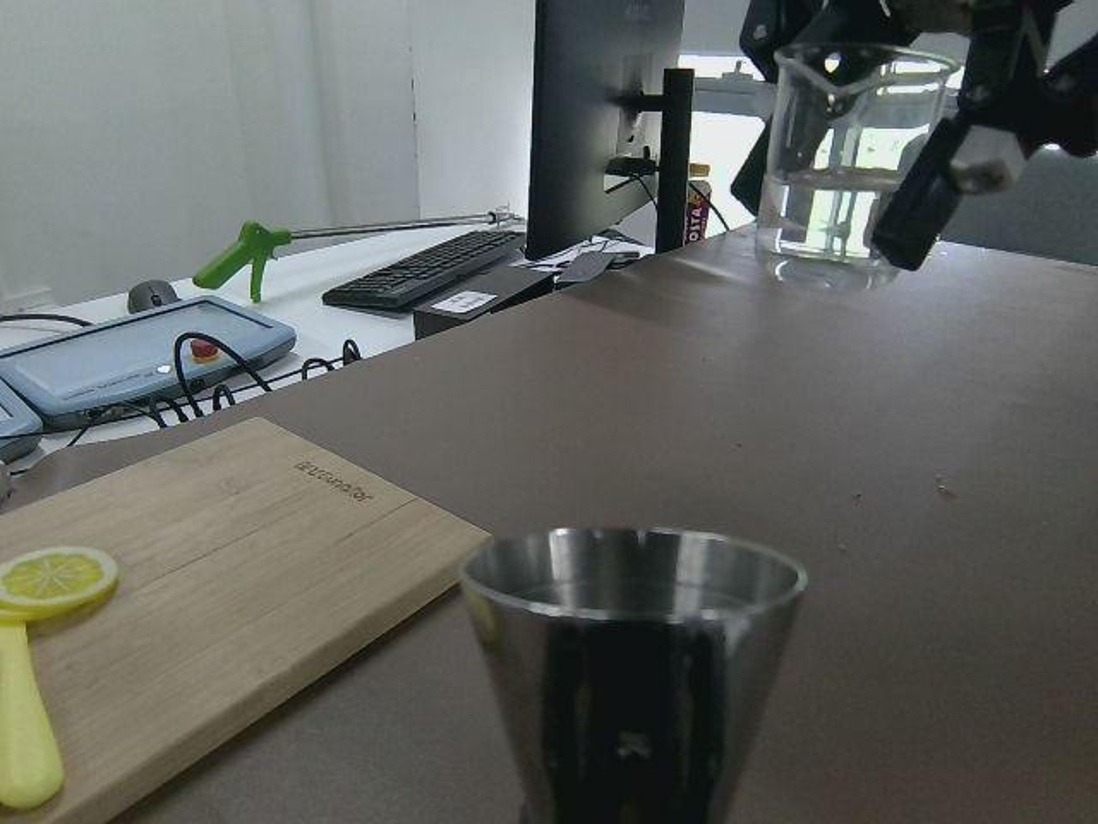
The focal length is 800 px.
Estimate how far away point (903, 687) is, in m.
0.385
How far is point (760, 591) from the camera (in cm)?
18.2
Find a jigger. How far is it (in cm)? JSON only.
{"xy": [630, 642], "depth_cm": 13.2}
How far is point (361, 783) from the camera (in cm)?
33.2
